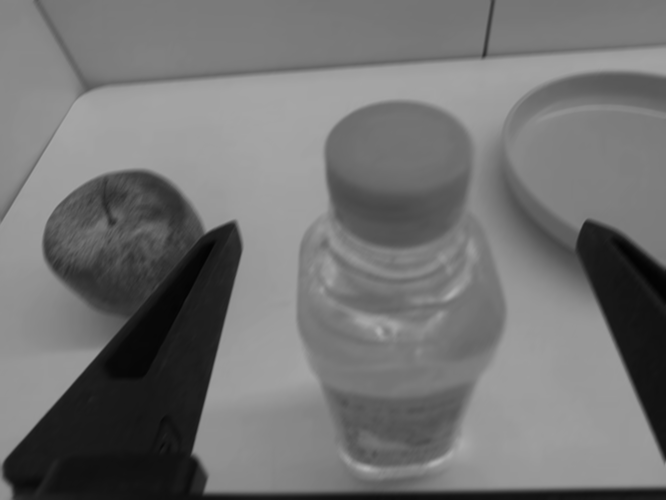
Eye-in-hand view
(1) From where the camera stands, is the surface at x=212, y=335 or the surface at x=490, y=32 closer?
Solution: surface at x=212, y=335
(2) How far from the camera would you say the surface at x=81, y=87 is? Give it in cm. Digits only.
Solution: 48.3
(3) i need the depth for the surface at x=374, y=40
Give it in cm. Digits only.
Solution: 44.6
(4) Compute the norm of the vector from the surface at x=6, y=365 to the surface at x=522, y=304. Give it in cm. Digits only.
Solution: 30.4
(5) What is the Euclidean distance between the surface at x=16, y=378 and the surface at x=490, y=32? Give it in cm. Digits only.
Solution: 47.6
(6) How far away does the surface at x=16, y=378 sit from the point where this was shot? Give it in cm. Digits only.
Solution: 26.9
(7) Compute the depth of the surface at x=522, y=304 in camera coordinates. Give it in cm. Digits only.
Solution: 26.4
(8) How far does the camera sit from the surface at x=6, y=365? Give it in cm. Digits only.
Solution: 27.5
